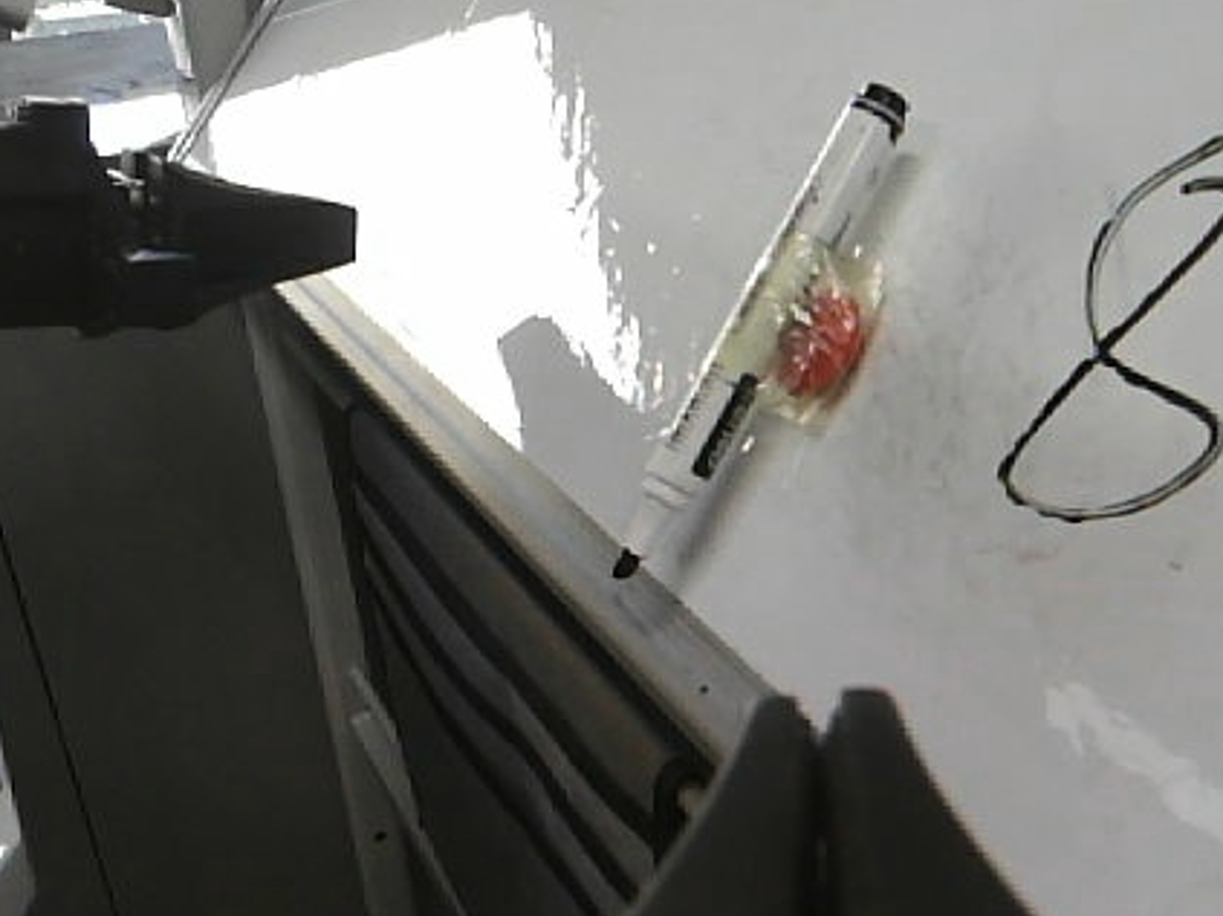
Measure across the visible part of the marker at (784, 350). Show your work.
Actual span: about 3.0 cm
Opposite edges: (729, 320), (836, 378)
Span in pixels = sqrt((836 - 729)^2 + (378 - 320)^2) = 122 px
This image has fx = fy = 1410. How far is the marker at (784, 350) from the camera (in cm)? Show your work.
Distance from the camera = focal length * actual span / span in pixels = 1410 * 3.0 / 122 = 34.7 cm
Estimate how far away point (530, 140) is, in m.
0.55
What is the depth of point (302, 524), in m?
0.91
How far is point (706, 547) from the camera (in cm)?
36.7
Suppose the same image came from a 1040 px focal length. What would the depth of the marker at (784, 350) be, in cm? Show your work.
Distance from the camera = focal length * actual span / span in pixels = 1040 * 3.0 / 122 = 25.6 cm
